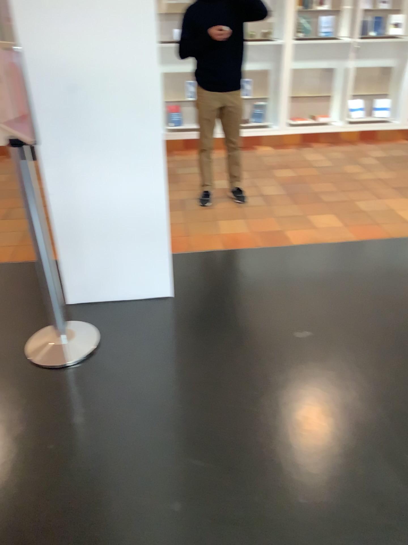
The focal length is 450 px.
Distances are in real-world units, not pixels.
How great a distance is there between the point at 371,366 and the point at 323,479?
693 millimetres

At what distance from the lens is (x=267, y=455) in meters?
1.69

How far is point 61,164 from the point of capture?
2.21 meters

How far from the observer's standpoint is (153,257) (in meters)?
2.52

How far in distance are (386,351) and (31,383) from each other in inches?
66.6

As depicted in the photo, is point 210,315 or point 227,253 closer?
point 210,315

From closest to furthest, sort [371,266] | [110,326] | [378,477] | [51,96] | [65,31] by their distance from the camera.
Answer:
[378,477] → [65,31] → [51,96] → [110,326] → [371,266]

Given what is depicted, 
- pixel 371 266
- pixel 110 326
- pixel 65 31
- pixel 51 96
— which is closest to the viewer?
pixel 65 31

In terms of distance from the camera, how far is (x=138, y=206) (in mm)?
2361

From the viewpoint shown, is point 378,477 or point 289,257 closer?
point 378,477

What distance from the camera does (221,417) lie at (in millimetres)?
1856

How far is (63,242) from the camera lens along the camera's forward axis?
2.42 meters

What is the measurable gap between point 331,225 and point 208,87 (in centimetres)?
142

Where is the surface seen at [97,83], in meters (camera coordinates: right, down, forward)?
(-0.48, -0.83, 2.05)

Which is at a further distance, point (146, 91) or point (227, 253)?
point (227, 253)

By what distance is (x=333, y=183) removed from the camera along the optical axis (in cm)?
437

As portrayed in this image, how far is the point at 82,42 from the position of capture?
1.96m

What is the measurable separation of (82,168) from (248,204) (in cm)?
195

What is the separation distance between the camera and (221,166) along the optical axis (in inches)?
185

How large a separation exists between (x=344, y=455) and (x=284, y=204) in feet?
8.35

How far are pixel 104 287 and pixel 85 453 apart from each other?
1.06 meters

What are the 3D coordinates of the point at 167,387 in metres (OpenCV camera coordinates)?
(-0.16, 0.54, 2.01)

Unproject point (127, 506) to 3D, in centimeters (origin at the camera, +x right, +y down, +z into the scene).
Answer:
(-26, 81, 152)
